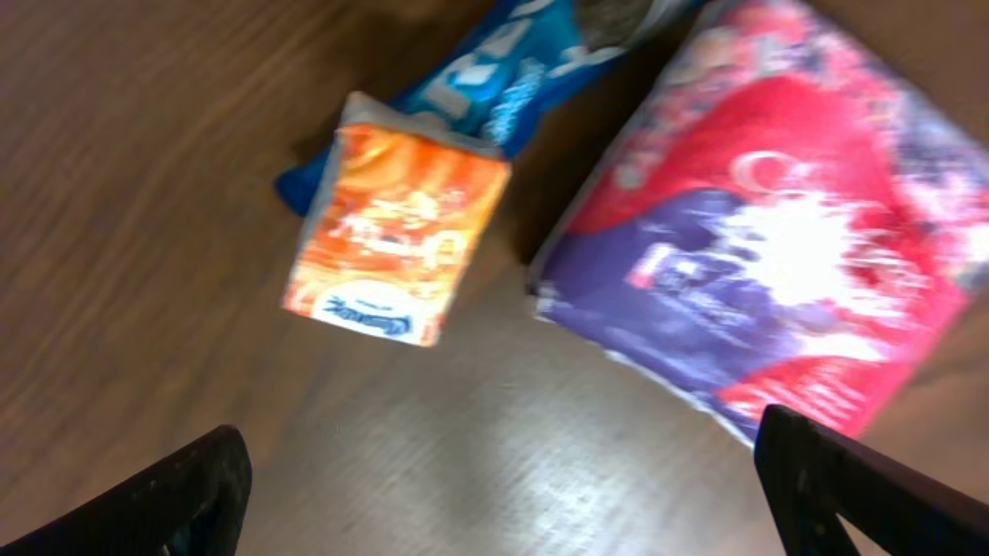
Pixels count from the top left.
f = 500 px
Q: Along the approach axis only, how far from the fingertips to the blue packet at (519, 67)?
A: The gripper's remaining advance to be level with the blue packet at (519, 67) is 116 millimeters.
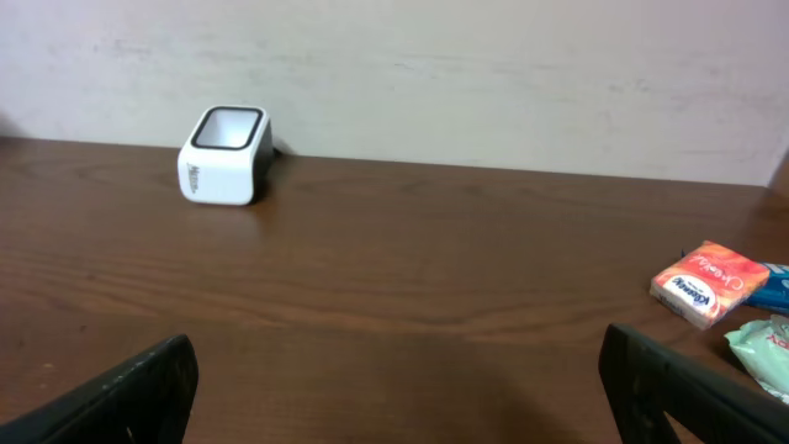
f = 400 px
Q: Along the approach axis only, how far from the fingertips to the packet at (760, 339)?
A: The gripper's remaining advance to be level with the packet at (760, 339) is 154 millimeters.
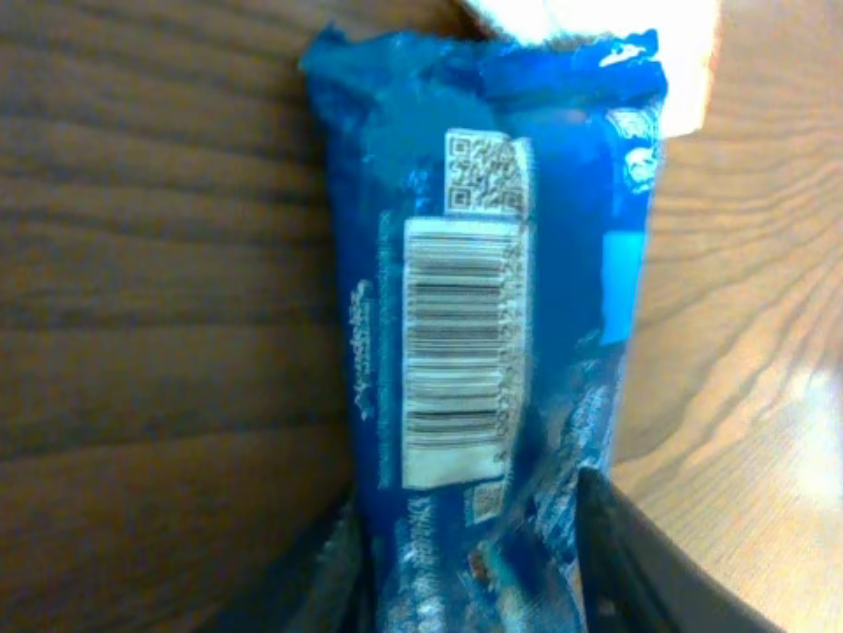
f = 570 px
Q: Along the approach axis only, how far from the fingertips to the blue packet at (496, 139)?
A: The gripper's remaining advance to be level with the blue packet at (496, 139) is 8 millimeters.
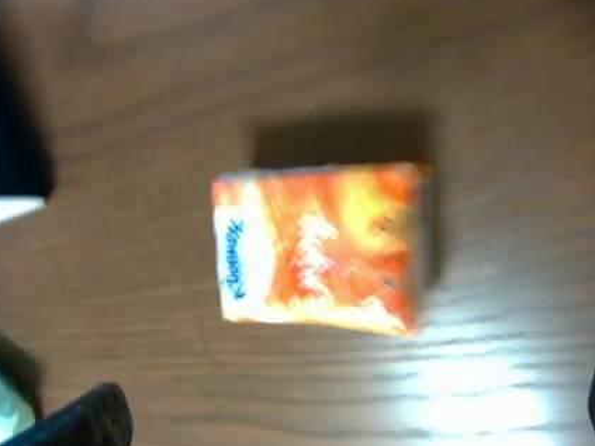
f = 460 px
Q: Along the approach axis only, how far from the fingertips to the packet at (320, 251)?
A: The gripper's remaining advance to be level with the packet at (320, 251) is 63 millimeters.
